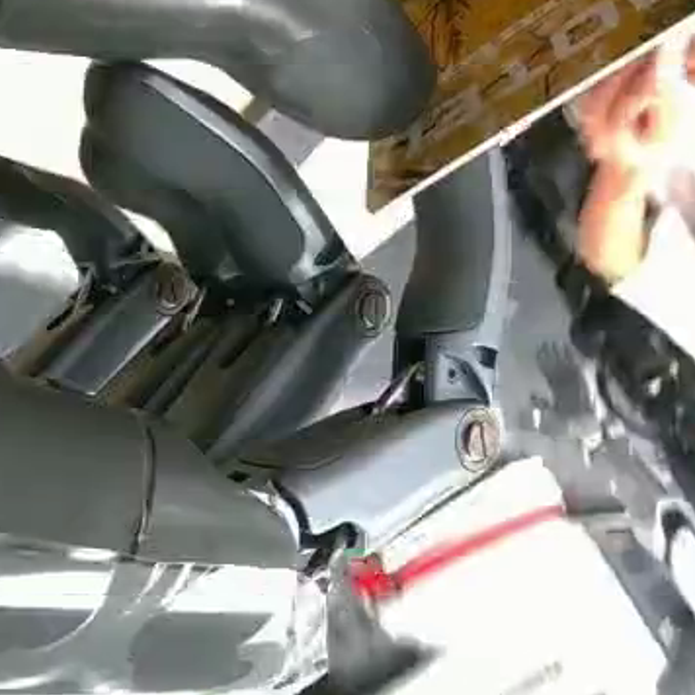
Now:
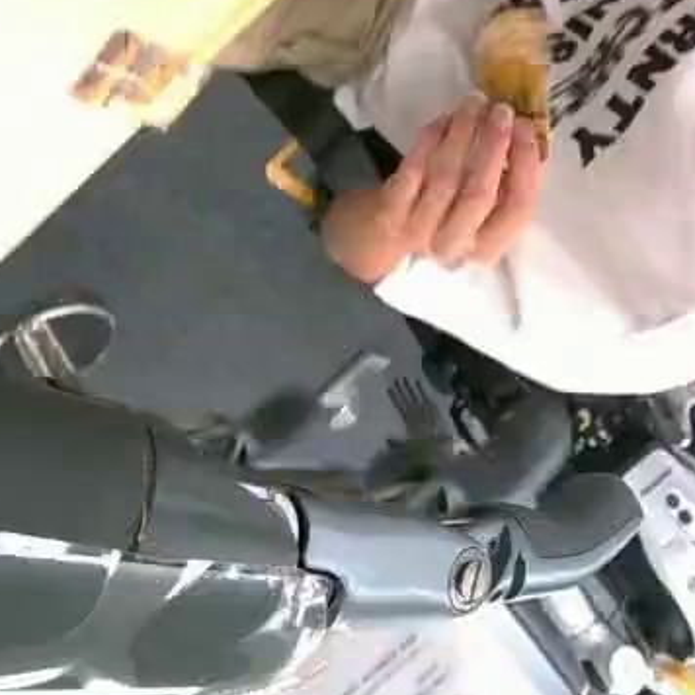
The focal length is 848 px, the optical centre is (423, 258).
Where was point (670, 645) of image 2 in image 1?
out of view
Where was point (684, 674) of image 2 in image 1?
out of view
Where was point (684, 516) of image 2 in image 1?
out of view
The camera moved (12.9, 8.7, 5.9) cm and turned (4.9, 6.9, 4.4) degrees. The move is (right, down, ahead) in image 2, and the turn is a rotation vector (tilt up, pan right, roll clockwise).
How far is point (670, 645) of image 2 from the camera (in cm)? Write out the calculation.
Match in image 1: out of view, so can't triangulate
Depth: about 174.7 cm
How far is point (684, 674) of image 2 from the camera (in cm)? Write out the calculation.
Match in image 1: out of view, so can't triangulate
Depth: about 175.6 cm
